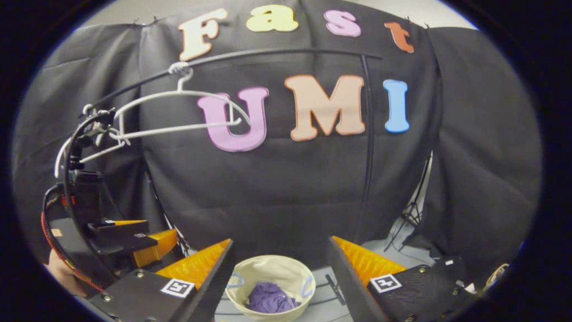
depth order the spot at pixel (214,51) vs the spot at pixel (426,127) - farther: the spot at pixel (426,127)
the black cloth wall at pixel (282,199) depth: 80.7cm
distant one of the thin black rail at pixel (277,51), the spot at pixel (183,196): the spot at pixel (183,196)
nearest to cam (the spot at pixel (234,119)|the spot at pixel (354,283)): the spot at pixel (354,283)
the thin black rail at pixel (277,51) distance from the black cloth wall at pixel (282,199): 67.9cm
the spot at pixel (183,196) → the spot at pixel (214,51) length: 78.2cm
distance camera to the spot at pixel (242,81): 66.2cm
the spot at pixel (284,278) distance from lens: 69.3cm
